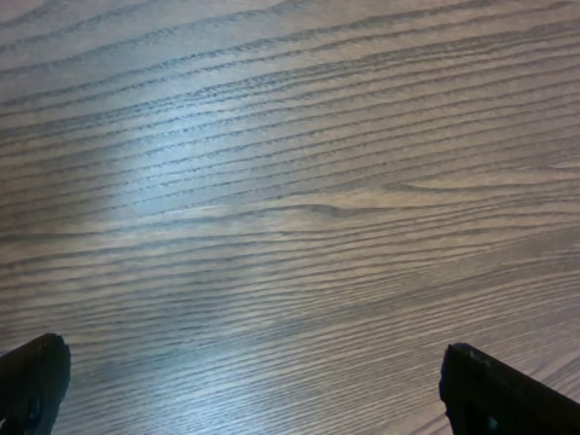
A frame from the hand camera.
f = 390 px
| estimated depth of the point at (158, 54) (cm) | 18.5 |
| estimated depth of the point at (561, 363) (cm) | 35.0 |
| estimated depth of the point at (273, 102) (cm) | 21.4 |
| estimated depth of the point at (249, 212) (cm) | 21.4 |
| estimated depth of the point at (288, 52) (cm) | 21.4 |
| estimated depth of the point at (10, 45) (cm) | 15.8 |
